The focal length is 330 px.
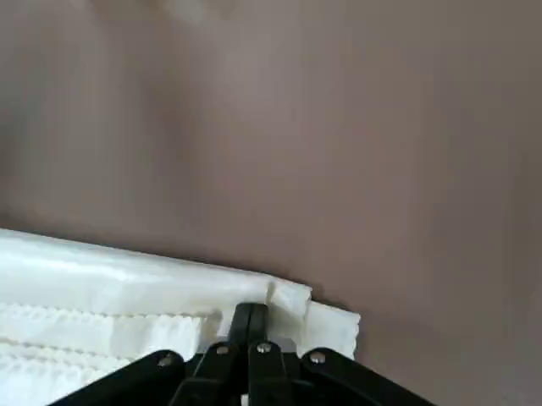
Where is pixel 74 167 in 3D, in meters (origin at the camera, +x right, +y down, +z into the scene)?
(-0.118, -0.022, 0.194)

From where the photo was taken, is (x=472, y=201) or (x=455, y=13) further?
(x=455, y=13)

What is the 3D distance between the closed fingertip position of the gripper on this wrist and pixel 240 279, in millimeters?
20

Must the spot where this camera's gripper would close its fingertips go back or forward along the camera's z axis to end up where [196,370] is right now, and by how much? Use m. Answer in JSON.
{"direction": "back", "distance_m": 0.058}

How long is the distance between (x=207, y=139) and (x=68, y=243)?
9.2cm

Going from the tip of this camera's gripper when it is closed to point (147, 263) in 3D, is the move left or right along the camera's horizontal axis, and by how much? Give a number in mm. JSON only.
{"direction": "left", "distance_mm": 53}

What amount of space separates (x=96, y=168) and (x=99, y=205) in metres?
0.02

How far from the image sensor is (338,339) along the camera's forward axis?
0.15m

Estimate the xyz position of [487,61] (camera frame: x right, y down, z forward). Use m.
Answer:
(0.118, -0.079, 0.178)

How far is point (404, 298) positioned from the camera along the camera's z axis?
15.6cm

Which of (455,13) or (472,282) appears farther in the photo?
(455,13)

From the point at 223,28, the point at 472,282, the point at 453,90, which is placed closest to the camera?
the point at 472,282

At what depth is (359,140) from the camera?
176mm

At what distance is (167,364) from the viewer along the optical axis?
101 mm

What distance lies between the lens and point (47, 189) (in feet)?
0.63

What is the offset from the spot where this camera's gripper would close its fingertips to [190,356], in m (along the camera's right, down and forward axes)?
(-0.030, 0.019, 0.001)

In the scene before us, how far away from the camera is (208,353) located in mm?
106

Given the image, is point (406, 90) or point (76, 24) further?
point (76, 24)

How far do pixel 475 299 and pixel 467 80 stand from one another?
115 mm

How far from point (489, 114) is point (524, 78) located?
2.8cm

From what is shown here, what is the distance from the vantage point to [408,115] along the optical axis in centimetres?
17.6

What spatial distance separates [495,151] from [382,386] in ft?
0.45

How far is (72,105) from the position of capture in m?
0.20

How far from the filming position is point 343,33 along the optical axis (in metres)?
0.19

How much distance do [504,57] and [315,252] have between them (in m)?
0.15

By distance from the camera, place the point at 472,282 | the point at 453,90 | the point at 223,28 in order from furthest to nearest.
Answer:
the point at 223,28 → the point at 453,90 → the point at 472,282

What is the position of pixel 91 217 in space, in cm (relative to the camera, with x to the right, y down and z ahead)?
(-10.2, 0.8, 18.5)
